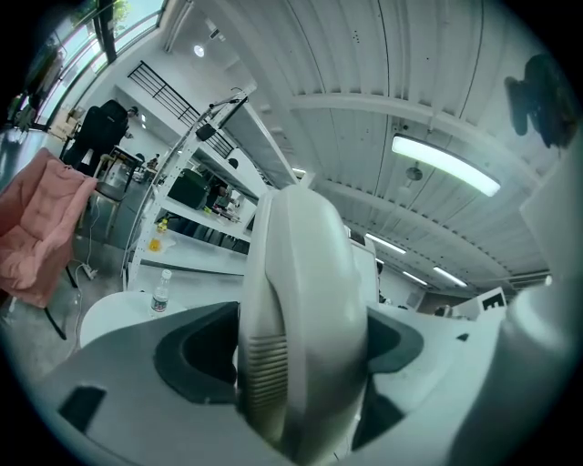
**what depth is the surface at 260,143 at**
about 113.3 cm

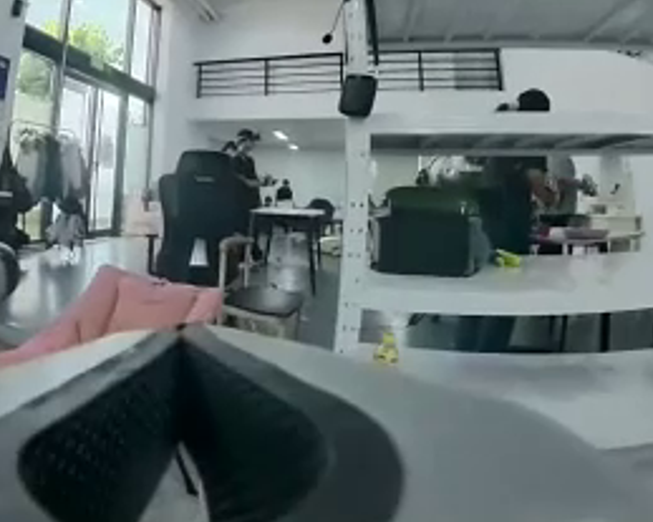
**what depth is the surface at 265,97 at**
about 677.7 cm

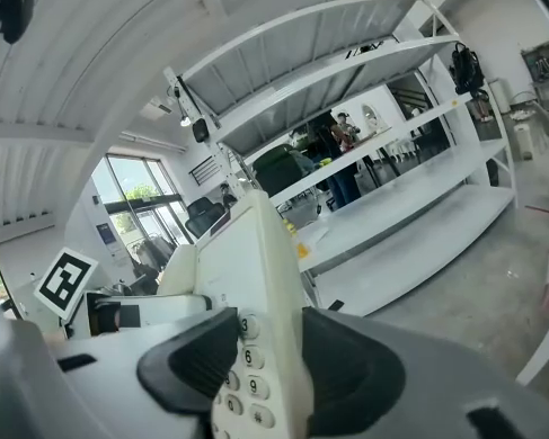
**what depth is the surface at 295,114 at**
about 110.6 cm

